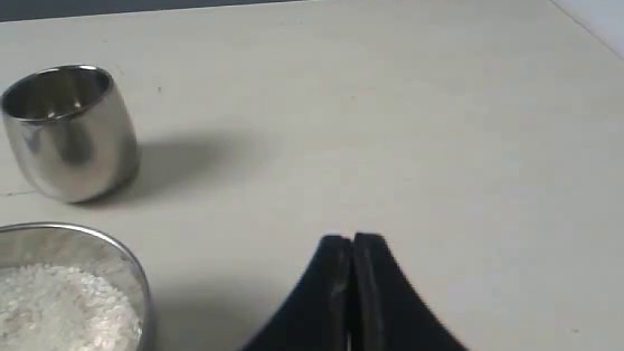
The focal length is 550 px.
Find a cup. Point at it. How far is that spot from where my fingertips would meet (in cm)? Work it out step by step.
Where the fingertips would meet: at (353, 274), depth ≈ 12.0 cm
Cup: at (71, 133), depth ≈ 34.0 cm
Ahead = object depth - fingertip depth = 34.0 - 12.0 = 22.0 cm
Right of the fingertips ≈ -17.4 cm
Down from the fingertips ≈ -2.8 cm
Total distance = √(ahead² + right² + down²) = √(22.0² + (-17.4)² + (-2.8)²) = 28.2 cm
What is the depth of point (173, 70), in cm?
52.6
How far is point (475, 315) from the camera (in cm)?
30.8
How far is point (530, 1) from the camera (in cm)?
64.5
